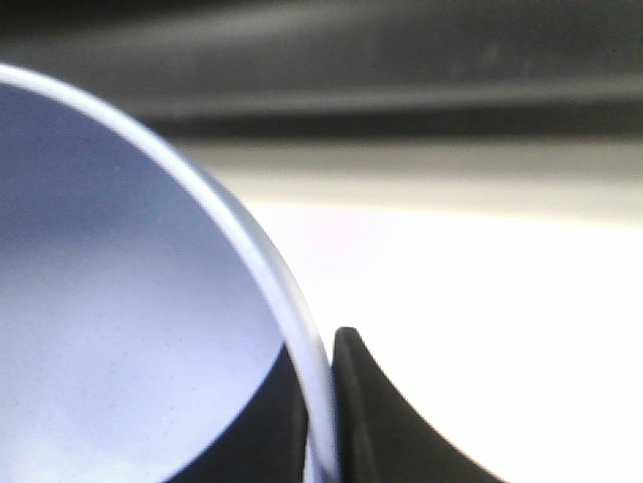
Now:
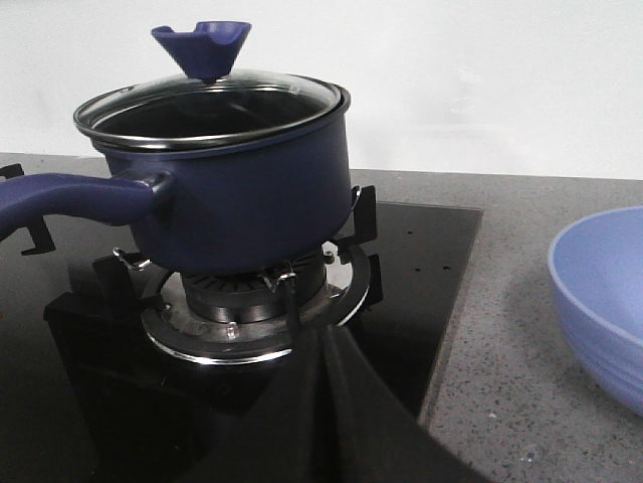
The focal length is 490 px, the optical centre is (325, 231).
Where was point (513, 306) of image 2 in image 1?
out of view
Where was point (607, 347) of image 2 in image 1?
out of view
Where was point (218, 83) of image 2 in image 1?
out of view
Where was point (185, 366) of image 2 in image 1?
out of view
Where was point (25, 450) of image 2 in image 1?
out of view
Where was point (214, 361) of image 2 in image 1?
out of view
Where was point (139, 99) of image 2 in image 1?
out of view
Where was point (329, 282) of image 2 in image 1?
out of view
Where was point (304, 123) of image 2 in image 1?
out of view
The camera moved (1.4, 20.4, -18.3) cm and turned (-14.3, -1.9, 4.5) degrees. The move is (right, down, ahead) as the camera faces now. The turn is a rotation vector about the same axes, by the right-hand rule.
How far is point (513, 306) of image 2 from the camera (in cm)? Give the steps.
Match in image 1: out of view, so can't triangulate
Depth by eye ≈ 34.8 cm
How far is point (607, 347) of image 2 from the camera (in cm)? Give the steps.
Match in image 1: out of view, so can't triangulate
Depth by eye ≈ 21.6 cm
